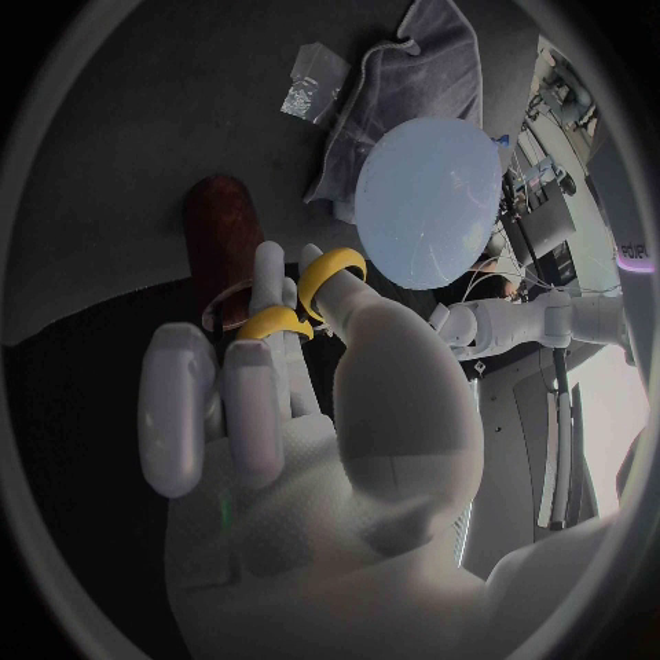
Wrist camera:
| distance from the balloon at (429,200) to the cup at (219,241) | 19.1 centimetres |
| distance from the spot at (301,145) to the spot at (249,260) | 12.7 centimetres |
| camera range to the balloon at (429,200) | 14.4 centimetres |
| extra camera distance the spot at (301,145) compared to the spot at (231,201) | 2.2 centimetres |
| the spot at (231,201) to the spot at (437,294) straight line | 271.1 centimetres |
